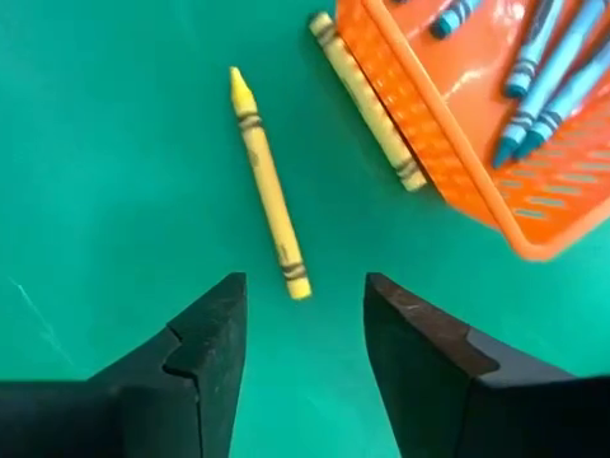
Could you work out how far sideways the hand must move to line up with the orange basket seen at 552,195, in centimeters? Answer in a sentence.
To be in line with the orange basket seen at 552,195, the fingertips should slide 8.3 cm to the right.
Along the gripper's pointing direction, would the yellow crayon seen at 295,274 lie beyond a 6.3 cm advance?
No.
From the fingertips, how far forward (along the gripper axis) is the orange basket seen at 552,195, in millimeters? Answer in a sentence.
Ignoring sideways offset, the orange basket seen at 552,195 is ahead of the fingertips along the gripper's pointing direction by 37 mm.
